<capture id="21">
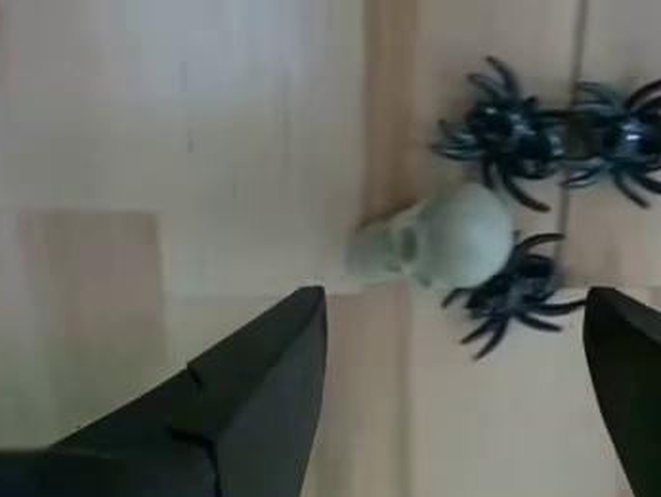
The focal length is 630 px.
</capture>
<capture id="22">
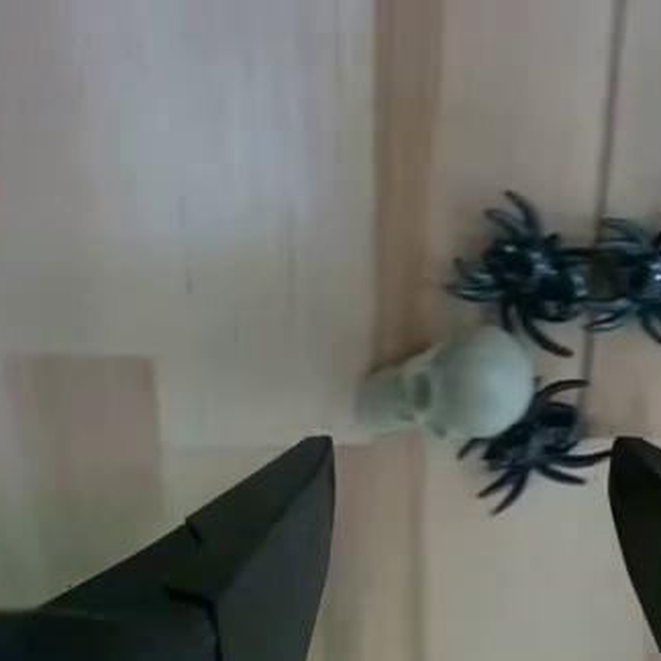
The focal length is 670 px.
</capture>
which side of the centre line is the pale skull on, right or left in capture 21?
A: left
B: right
B
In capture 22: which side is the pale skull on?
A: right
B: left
A
